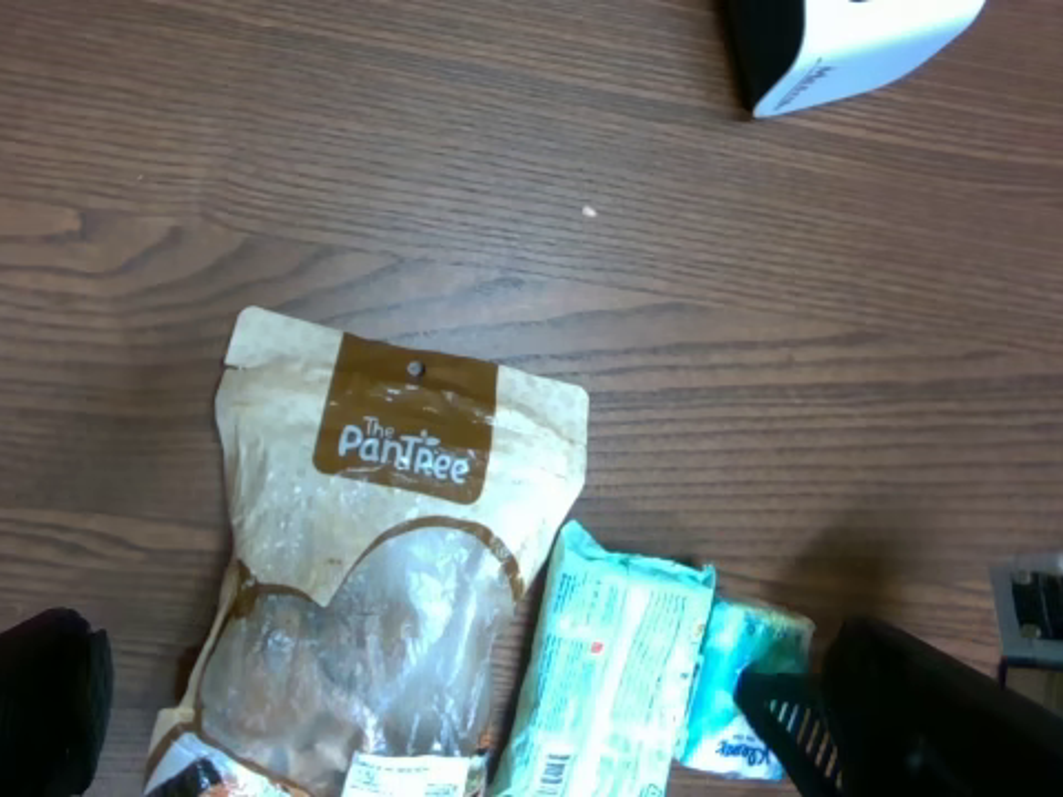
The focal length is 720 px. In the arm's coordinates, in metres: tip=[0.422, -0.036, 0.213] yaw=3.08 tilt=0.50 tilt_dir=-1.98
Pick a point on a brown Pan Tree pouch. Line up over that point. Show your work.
Brown Pan Tree pouch: at (408, 452)
Going straight down, the gripper lands at: (354, 492)
Gap right in the image ~ 0.022 m
Gap up in the image ~ 0.015 m
Image right, in the arm's axes = (cos(yaw), sin(yaw)) = (cos(3.08), sin(3.08)) = (-0.998, 0.062)
Image up, in the arm's axes = (-sin(yaw), cos(yaw)) = (-0.062, -0.998)
Move = gap right * image right + gap up * image up = 0.022 * (-0.998, 0.062) + 0.015 * (-0.062, -0.998) = (-0.023, -0.014) m
Target = tip + move = (0.422, -0.036) + (-0.023, -0.014) = (0.399, -0.050) m
Length of the move = sqrt((-0.023)**2 + (-0.014)**2) = 0.027 m
Lined up to begin with (within 0.02 m)? 0.027 >= 0.02, so no
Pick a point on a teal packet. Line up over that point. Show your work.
Teal packet: at (605, 694)
Going straight down, the gripper lands at: (354, 492)
Gap right in the image ~ 0.109 m
Gap up in the image ~ -0.089 m
Image right, in the arm's axes = (cos(yaw), sin(yaw)) = (cos(3.08), sin(3.08)) = (-0.998, 0.062)
Image up, in the arm's axes = (-sin(yaw), cos(yaw)) = (-0.062, -0.998)
Move = gap right * image right + gap up * image up = 0.109 * (-0.998, 0.062) + (-0.089) * (-0.062, -0.998) = (-0.103, 0.096) m
Target = tip + move = (0.422, -0.036) + (-0.103, 0.096) = (0.319, 0.060) m
Length of the move = sqrt((-0.103)**2 + 0.096**2) = 0.141 m
Lined up to begin with (within 0.02 m)? 0.141 >= 0.02, so no
